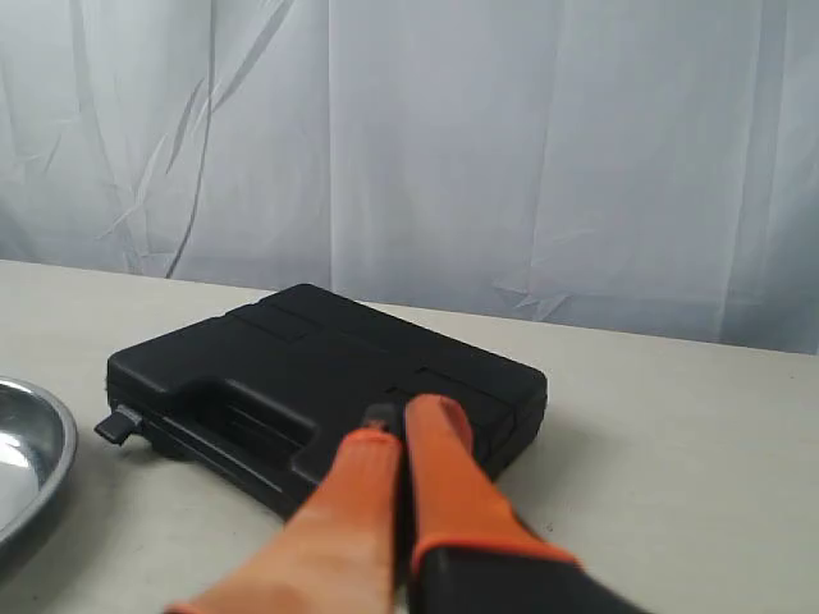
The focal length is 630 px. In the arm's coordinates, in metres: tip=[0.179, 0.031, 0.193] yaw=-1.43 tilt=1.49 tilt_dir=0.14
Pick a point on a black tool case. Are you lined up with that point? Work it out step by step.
Black tool case: at (321, 385)
Where the gripper would land if lowered vertically: below the picture
Error right in the picture ~ -0.049 m
Error up in the picture ~ 0.263 m
Picture right, in the arm's axes = (cos(yaw), sin(yaw)) = (cos(-1.43), sin(-1.43)) = (0.140, -0.990)
Picture up, in the arm's axes = (-sin(yaw), cos(yaw)) = (0.990, 0.140)
Move = error right * picture right + error up * picture up = -0.049 * (0.140, -0.990) + 0.263 * (0.990, 0.140) = (0.254, 0.085) m
New position = tip + move = (0.179, 0.031) + (0.254, 0.085) = (0.433, 0.116) m
Distance to move = sqrt(0.254**2 + 0.085**2) = 0.268 m
Lined up (within 0.02 m)? 0.268 >= 0.02, so no
